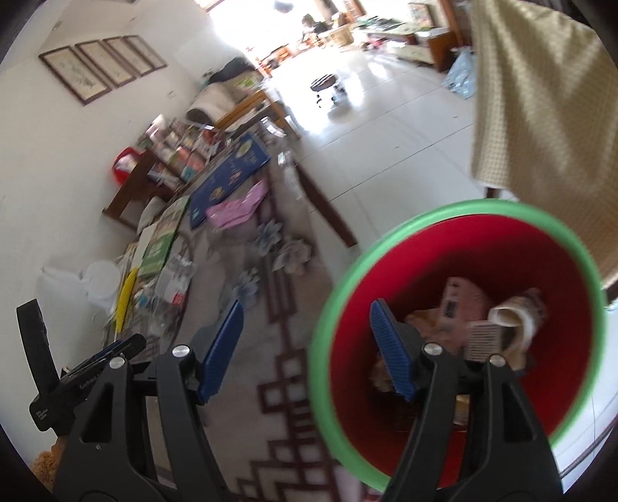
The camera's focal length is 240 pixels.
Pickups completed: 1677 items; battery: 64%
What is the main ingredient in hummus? Chickpeas
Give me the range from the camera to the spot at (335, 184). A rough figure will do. The spot at (335, 184) sits about 1.5 metres away.
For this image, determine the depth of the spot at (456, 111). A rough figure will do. Roughly 1.2 metres.
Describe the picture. Black grippers with blue tips are seen near a cluttered table and a red container with a green rim that holds crumpled scraps, in a room with a shiny tiled floor.
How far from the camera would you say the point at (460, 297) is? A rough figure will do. Maybe 0.2 metres.
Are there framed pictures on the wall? Yes, a row of framed pictures hangs on the wall.
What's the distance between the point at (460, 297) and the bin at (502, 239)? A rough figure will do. The distance is about 0.1 metres.
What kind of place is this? A room in a home
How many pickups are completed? 1677 items have been picked up so far.
